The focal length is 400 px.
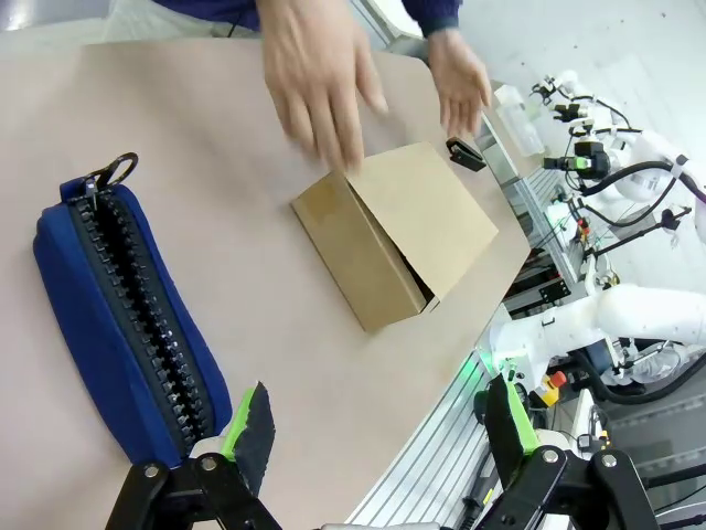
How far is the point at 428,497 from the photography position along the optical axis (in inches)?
25.26

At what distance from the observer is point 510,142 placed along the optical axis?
1875 mm

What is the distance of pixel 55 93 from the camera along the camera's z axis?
0.986ft

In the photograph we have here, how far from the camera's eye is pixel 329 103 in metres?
0.34

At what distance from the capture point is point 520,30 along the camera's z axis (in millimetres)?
2645

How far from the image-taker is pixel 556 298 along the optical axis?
1.84 meters

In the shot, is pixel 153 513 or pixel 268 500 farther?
pixel 268 500

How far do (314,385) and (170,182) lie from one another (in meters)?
0.26

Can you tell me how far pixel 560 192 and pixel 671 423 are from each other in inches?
91.50

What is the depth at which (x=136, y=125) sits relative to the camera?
36.1 cm

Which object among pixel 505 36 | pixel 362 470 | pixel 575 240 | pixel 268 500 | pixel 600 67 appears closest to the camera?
pixel 268 500

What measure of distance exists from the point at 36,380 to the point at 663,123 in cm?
360.6

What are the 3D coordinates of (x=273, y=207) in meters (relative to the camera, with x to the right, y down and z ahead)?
(-0.093, -0.074, 0.456)

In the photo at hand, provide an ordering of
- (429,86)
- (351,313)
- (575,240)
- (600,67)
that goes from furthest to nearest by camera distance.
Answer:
(600,67) > (575,240) > (429,86) > (351,313)

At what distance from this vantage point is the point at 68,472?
0.723ft

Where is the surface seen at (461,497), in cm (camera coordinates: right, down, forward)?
(21.8, 45.4, 69.6)

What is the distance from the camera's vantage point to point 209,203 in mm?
396

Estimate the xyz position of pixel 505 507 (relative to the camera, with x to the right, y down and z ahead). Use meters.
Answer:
(0.037, 0.058, 0.081)

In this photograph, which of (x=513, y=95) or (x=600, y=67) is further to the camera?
(x=600, y=67)

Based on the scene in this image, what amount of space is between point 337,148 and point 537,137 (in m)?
2.17

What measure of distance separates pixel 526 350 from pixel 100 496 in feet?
2.93

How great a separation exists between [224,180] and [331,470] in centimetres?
33.2

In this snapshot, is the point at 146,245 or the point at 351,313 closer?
the point at 146,245
